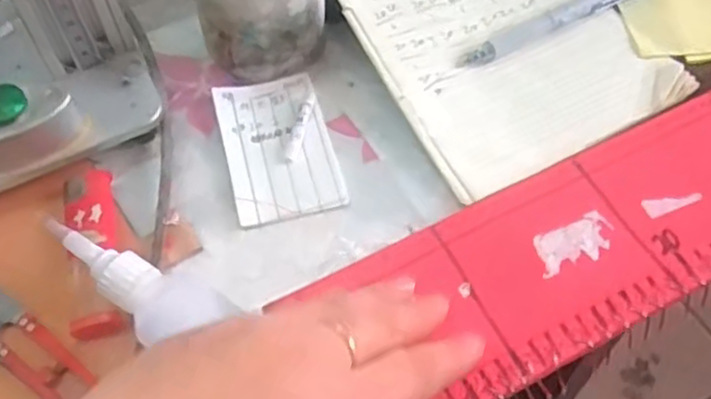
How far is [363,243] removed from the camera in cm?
34.3

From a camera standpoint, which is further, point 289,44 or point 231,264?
point 289,44

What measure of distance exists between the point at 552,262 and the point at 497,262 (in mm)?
25

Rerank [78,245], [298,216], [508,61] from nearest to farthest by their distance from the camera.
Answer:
[78,245] → [298,216] → [508,61]

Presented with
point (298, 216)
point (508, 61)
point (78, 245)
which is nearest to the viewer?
point (78, 245)

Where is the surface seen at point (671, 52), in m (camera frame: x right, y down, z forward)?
(0.172, -0.080, 0.392)

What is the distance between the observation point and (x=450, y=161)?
0.355 m

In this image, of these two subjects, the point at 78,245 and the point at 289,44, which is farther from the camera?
the point at 289,44

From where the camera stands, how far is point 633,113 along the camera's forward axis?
0.369 metres

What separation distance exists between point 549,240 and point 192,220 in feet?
0.551

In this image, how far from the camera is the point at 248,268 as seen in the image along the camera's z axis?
1.109 ft

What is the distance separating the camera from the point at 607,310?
1.003 ft

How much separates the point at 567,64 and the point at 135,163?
0.235 m

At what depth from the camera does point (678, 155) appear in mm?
347

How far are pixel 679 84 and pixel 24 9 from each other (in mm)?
329

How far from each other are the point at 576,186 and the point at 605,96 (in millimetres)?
66

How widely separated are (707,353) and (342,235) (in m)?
0.822

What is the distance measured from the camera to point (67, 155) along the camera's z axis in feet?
1.142

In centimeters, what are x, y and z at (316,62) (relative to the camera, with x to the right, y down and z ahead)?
(-2.2, -7.6, 40.0)

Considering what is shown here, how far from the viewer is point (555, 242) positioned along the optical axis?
1.061 feet

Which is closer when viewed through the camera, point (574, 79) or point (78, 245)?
point (78, 245)

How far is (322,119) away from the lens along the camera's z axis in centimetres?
37.7

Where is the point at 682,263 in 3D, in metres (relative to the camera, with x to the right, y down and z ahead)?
(0.144, 0.028, 0.316)
